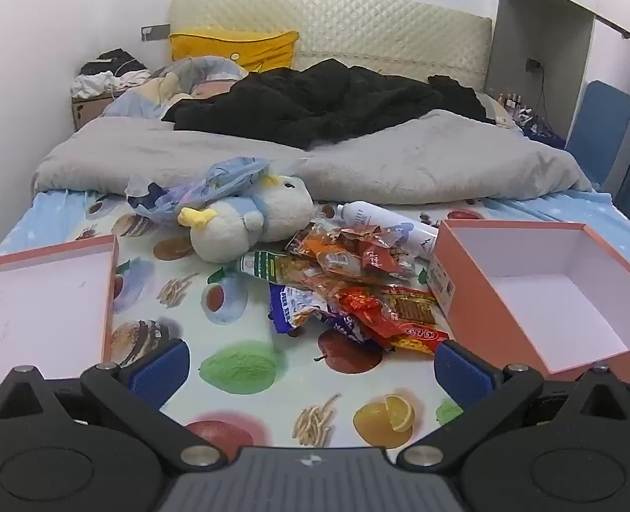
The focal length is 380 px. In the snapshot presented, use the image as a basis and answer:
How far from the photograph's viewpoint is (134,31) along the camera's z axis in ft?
5.67

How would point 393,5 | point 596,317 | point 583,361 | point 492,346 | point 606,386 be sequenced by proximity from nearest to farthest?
1. point 606,386
2. point 492,346
3. point 583,361
4. point 596,317
5. point 393,5

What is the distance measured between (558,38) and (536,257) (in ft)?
6.46

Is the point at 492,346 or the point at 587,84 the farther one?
the point at 587,84

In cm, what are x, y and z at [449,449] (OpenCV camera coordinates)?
(2.5, 3.6, 6.1)

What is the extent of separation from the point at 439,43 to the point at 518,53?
22.67 inches

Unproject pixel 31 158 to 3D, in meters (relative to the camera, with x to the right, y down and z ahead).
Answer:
(-1.199, -0.414, 1.234)

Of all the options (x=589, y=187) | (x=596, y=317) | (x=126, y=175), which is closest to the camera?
(x=596, y=317)

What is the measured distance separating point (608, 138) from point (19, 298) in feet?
7.75

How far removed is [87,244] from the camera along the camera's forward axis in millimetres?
583

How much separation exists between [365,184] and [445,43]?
1636 mm

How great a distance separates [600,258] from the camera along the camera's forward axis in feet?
1.83

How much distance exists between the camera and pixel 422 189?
78.7 centimetres

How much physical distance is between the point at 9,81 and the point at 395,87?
1.43 m

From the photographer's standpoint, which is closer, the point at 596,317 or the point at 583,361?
the point at 583,361

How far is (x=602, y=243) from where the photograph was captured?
1.810ft

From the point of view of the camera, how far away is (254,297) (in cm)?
55.6

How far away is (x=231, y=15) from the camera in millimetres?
1674

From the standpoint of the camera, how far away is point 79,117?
60.90 inches

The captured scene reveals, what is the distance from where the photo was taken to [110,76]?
1531 mm

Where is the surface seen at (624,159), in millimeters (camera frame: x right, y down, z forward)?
(2122, -662, 1886)

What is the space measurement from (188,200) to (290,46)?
148.5 centimetres
